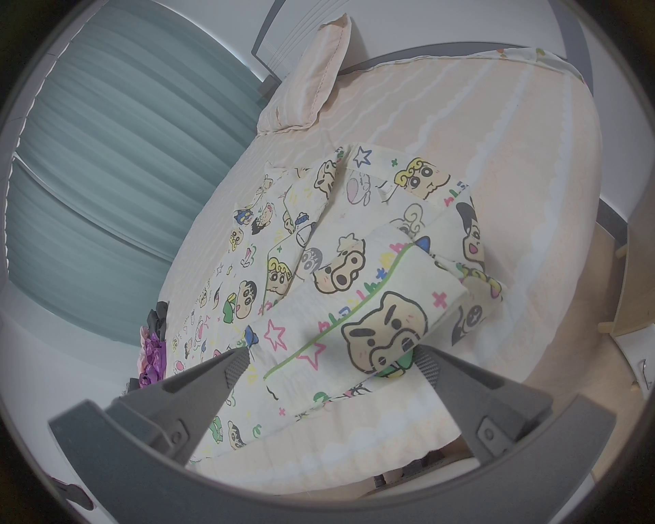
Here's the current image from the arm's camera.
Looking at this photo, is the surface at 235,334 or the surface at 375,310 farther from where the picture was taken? surface at 235,334
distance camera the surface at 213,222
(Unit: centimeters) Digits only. 59.9
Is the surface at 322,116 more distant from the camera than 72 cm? No.
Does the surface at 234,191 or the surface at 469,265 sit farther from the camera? surface at 234,191
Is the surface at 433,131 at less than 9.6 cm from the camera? No.
